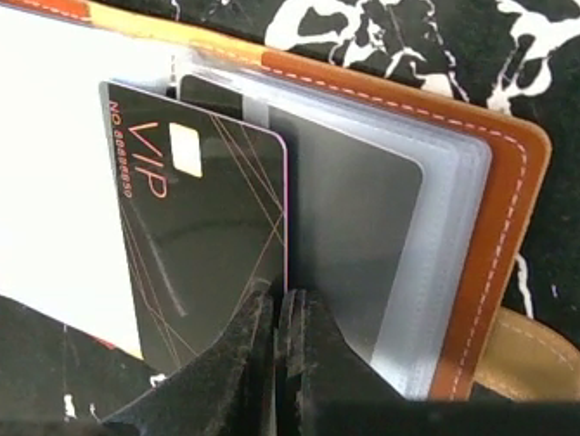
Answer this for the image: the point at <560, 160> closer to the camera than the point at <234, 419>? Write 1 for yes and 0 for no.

0

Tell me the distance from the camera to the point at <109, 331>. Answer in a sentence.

From where the picture was taken, the point at <109, 331> is about 19.8 centimeters away.

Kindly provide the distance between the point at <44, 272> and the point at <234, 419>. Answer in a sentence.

The point at <234, 419> lies at a distance from the point at <44, 272> of about 13.7 centimeters.

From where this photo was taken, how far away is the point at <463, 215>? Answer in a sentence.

The point at <463, 215> appears at a camera distance of 12.6 centimeters.

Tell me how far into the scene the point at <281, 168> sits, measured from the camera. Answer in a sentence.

The point at <281, 168> lies at roughly 13.5 centimeters from the camera.

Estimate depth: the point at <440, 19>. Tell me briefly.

The point at <440, 19> is at a depth of 11.9 centimeters.

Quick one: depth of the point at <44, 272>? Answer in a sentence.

Measured from the camera, the point at <44, 272> is 19.8 centimeters away.

